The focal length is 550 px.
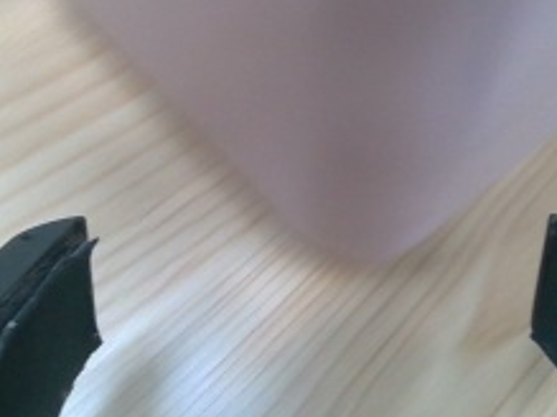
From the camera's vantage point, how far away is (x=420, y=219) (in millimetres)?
141

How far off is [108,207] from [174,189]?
0.018 meters

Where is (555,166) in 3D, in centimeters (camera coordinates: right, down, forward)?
(7.6, -1.1, 15.4)

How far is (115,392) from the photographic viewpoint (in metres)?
0.117

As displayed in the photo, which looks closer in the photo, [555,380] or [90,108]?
[555,380]

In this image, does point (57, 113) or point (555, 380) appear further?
point (57, 113)

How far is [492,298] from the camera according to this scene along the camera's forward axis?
0.436 ft

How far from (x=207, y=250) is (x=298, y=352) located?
0.035m

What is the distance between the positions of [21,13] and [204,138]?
8.0cm

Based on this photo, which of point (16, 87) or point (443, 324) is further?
point (16, 87)

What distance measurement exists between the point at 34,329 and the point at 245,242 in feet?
0.239

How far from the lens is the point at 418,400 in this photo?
0.120 metres

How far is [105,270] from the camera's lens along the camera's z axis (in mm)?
134

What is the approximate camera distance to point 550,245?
0.304 ft

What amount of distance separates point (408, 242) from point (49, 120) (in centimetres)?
10.5

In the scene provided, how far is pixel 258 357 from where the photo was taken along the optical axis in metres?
0.123

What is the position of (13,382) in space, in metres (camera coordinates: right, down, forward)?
(-0.033, 0.022, 0.067)

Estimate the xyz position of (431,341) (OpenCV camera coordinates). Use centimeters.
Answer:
(3.4, 3.0, 12.6)

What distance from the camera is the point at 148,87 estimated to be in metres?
0.165

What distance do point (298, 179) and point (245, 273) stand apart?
0.027m

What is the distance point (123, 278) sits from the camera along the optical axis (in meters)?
0.133
